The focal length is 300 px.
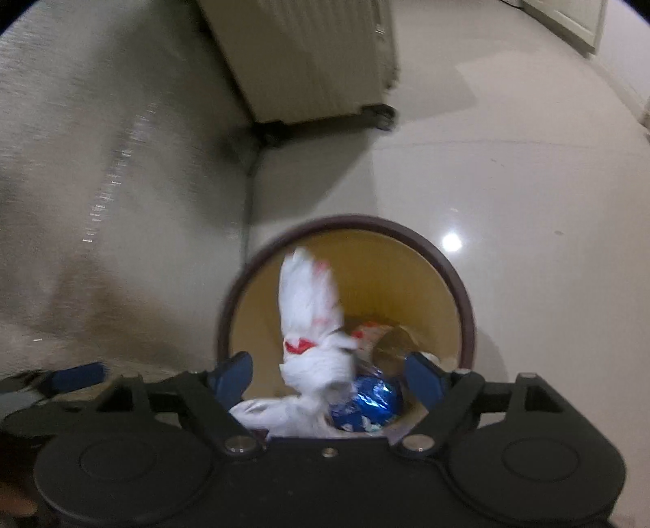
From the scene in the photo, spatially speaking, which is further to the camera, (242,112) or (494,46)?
(494,46)

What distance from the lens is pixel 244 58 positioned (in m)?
0.510

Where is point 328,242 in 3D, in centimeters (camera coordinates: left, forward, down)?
(0.4, 32.3, -4.2)

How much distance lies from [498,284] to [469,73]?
0.782 metres

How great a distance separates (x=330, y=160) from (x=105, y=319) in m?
0.604

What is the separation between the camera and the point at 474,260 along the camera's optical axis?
0.533 meters

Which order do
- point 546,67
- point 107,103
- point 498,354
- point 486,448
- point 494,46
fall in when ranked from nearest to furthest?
point 486,448 < point 107,103 < point 498,354 < point 546,67 < point 494,46

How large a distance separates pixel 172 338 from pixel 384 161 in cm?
57.9

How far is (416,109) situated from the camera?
0.728 metres

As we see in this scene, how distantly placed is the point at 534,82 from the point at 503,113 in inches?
12.39

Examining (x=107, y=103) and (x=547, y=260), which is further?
(x=547, y=260)

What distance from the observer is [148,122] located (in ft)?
1.096

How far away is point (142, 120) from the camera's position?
12.64 inches

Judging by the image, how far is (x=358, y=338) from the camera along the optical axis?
386mm

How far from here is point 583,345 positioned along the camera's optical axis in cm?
41.8

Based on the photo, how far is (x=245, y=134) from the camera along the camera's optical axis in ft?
2.240

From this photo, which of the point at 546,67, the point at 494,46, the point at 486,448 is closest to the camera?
the point at 486,448

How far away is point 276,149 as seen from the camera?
75.3 centimetres

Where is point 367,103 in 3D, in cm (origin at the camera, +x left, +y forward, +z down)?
(-8.6, 64.2, -43.4)

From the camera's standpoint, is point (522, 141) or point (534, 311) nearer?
point (534, 311)

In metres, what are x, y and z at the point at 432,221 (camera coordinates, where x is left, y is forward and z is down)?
(-0.203, 0.582, -0.124)

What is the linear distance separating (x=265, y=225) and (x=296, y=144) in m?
0.261

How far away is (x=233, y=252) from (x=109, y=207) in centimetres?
31.0
